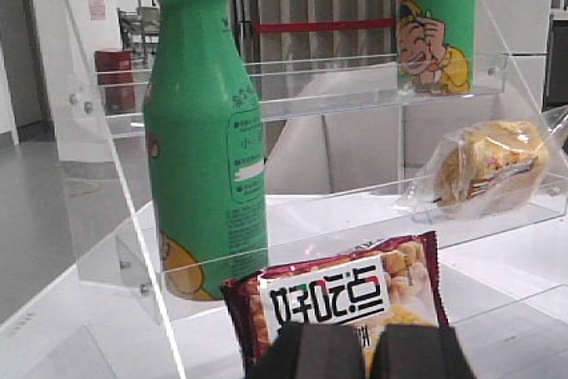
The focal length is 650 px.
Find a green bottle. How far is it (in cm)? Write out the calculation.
Position in the image: (203, 132)
Opposite edges: (145, 119), (259, 108)
Size in the image = √((259 − 145)² + (119 − 108)²) = 115 px
True size ≈ 6.2 cm
Distance = focal length × true size / size in the image = 650 × 6.2 / 115 = 35.0 cm
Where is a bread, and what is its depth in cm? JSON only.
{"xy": [490, 166], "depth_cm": 47.0}
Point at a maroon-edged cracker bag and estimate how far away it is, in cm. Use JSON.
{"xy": [336, 299], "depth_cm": 37.3}
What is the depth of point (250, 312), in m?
0.350
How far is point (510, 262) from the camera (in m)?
0.702
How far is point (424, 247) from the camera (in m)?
0.418
